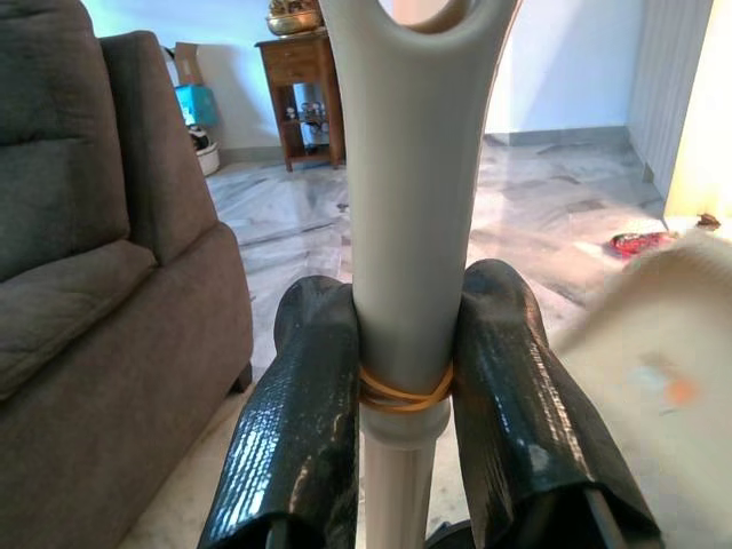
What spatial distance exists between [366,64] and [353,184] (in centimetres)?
2.0

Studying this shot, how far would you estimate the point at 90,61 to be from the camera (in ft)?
2.460

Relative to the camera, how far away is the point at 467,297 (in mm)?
87

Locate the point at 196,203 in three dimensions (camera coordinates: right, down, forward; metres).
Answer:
(-0.340, -0.132, 0.913)

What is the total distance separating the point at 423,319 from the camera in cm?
8.1

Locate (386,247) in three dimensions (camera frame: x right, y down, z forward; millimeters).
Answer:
(3, -4, 76)

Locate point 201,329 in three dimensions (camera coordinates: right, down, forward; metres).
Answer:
(-0.329, 0.117, 0.913)

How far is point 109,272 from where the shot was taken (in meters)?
0.755

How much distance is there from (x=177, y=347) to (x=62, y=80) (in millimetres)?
475

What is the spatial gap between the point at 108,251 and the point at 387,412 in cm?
81.3

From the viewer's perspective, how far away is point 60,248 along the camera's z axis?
0.764 metres

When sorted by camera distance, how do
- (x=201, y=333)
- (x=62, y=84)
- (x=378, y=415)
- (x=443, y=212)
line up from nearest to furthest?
(x=443, y=212), (x=378, y=415), (x=62, y=84), (x=201, y=333)

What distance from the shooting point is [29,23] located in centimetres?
72.6

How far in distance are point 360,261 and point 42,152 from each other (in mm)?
865

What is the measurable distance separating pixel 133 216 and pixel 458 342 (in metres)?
0.855

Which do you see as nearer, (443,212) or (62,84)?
(443,212)

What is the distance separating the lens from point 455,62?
0.060 meters

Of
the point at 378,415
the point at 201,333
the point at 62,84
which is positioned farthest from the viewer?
the point at 201,333

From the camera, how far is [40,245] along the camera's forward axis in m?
0.762

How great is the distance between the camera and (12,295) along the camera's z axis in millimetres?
710

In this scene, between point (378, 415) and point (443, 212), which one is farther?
point (378, 415)

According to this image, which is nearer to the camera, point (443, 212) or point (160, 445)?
point (443, 212)
